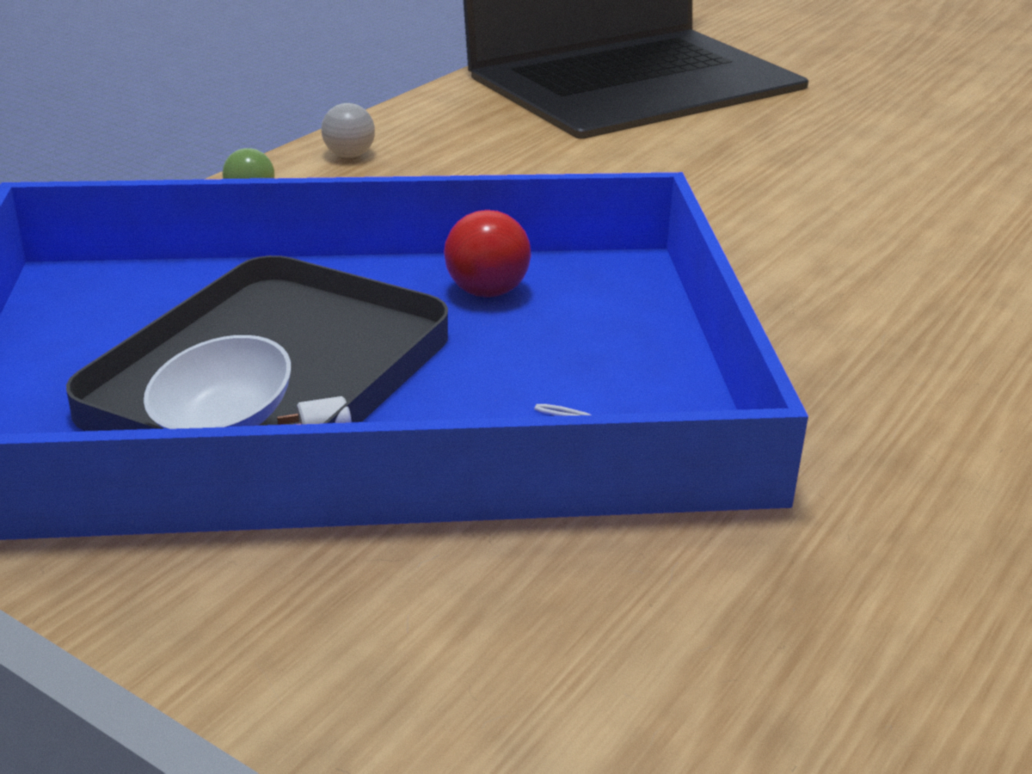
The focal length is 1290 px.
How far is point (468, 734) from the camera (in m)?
0.702
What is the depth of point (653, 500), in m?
0.864
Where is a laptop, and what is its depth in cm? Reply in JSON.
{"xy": [611, 62], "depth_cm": 162.2}
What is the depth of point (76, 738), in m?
0.509
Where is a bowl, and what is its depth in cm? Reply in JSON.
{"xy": [219, 383], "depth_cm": 92.6}
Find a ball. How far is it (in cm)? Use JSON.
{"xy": [347, 130], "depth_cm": 133.6}
